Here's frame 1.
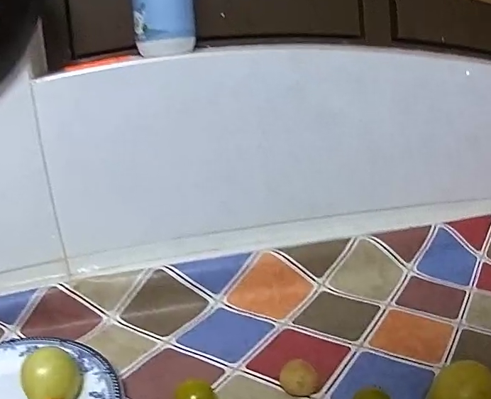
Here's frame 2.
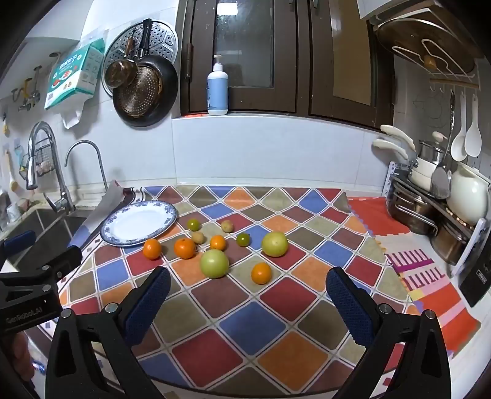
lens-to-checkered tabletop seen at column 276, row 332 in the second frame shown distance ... 21.6 cm.
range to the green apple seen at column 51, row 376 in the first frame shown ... 27.8 cm.
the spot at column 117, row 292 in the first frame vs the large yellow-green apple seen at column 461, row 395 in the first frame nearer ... The large yellow-green apple seen at column 461, row 395 in the first frame.
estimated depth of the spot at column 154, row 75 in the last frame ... 35.5 cm.
